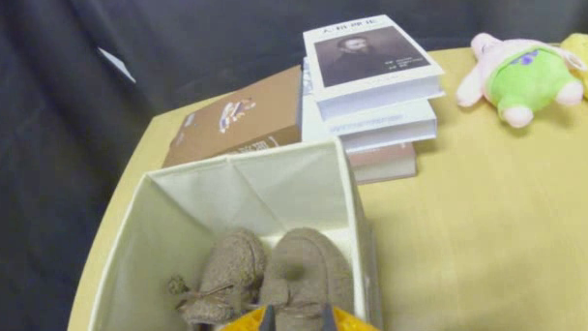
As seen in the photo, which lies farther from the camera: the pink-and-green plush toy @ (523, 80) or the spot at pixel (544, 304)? pink-and-green plush toy @ (523, 80)
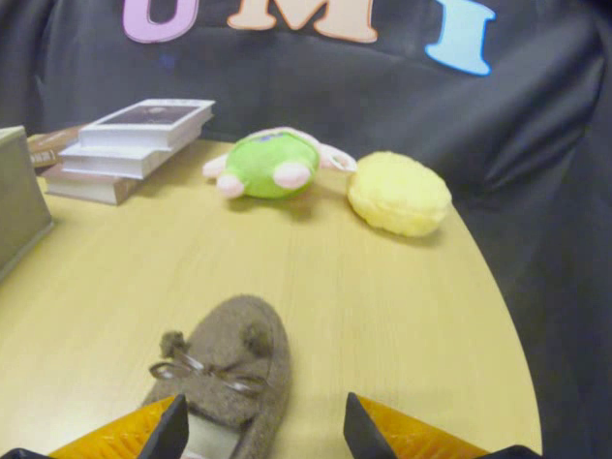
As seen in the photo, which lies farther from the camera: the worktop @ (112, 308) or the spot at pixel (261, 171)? spot at pixel (261, 171)
